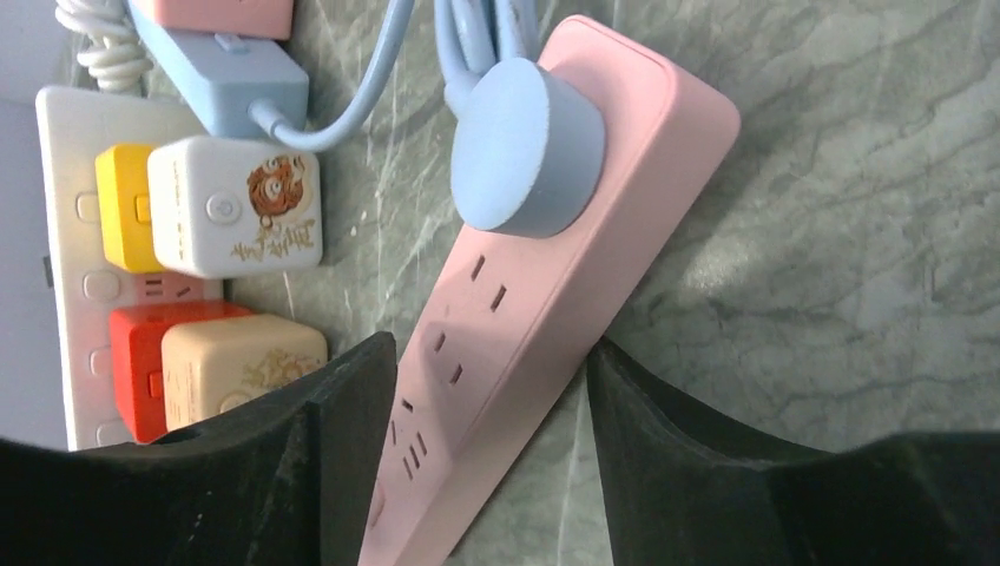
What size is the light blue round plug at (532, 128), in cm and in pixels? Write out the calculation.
Real span ≈ 3.4 cm
Edges: (514, 235), (542, 69)
Span in the image = √((542 - 514)² + (235 - 69)²) = 168 px
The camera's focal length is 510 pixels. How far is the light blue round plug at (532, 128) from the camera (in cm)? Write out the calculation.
Depth = focal length · real span / span in the image = 510 · 3.4 / 168 = 10.3 cm
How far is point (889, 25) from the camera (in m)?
0.104
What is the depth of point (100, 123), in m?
0.268
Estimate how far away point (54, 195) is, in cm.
26.0
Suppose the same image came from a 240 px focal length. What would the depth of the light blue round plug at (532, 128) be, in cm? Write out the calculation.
Depth = focal length · real span / span in the image = 240 · 3.4 / 168 = 4.9 cm
